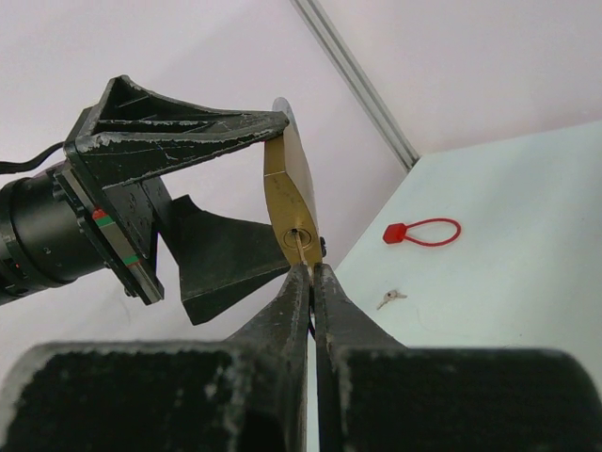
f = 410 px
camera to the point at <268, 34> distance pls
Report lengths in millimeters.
The camera is 749 millimeters from the point at <268, 34>.
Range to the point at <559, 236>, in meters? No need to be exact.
The point at <559, 236> sits about 0.47 meters away.
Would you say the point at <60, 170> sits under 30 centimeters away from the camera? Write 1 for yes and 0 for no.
1
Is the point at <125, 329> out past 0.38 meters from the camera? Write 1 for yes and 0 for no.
1
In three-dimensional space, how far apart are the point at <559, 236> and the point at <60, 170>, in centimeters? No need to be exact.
About 50 centimeters, straight-line.
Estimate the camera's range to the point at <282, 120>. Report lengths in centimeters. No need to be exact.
I'd say 17 centimeters.
